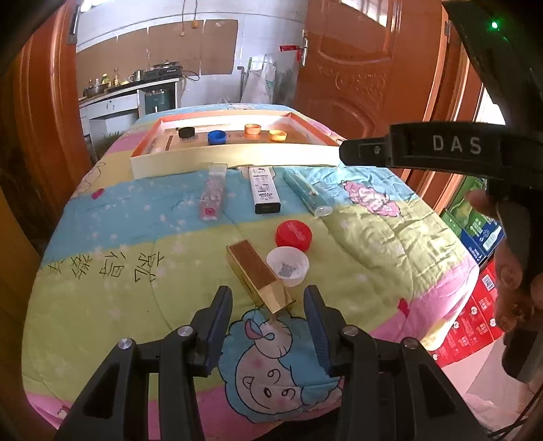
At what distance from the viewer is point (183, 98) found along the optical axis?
157.3cm

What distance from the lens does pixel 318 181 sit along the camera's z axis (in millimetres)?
256

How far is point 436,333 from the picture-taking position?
120 millimetres

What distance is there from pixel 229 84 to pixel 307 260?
2229 millimetres

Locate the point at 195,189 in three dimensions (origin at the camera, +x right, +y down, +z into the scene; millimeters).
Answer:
(-83, -53, 219)

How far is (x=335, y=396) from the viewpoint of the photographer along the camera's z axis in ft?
0.306

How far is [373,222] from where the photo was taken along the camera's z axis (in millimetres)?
211

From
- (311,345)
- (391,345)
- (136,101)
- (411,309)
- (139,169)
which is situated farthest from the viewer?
(136,101)

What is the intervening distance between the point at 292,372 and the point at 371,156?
0.138 m

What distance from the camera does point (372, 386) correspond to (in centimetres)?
4.7

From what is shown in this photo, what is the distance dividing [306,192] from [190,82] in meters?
2.101

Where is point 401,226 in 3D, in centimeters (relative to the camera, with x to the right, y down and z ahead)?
(15.8, -1.3, 21.4)

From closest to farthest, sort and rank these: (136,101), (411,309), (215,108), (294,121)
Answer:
(411,309) → (294,121) → (215,108) → (136,101)

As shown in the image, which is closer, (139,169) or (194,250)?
(194,250)

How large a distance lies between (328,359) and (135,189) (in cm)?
25.5

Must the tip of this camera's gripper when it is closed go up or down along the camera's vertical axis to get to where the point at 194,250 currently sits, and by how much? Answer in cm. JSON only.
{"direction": "up", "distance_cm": 2.4}

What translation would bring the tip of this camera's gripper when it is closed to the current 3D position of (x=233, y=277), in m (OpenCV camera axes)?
(-0.026, -0.006, 0.017)

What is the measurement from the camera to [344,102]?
69.4 centimetres

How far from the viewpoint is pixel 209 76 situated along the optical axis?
1545 millimetres

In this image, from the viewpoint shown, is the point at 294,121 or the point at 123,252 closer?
the point at 123,252

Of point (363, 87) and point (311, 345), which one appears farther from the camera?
point (363, 87)

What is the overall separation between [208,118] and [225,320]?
0.430 m

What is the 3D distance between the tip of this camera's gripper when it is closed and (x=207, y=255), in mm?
60

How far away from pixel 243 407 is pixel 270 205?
0.168 m

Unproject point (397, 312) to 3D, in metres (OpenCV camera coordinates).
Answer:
(0.101, 0.059, 0.135)

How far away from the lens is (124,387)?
41mm

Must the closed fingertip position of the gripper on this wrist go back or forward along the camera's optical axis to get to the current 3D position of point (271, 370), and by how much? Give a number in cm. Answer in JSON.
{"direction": "back", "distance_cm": 2.7}
